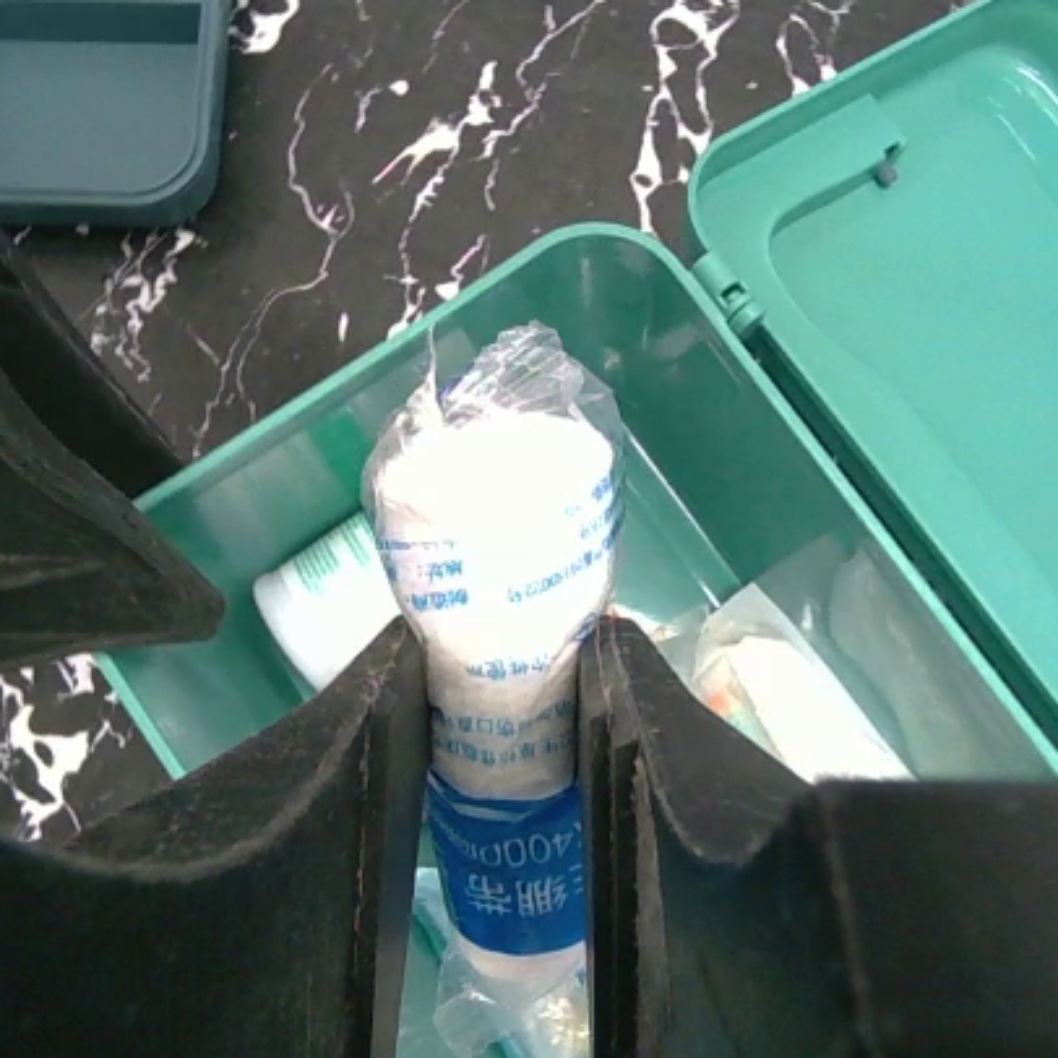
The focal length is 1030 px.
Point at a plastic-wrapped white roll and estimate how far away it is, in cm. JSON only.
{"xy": [499, 496], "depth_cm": 12.6}
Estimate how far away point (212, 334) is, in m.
0.36
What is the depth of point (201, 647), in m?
0.28
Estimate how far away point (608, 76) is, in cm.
38.1
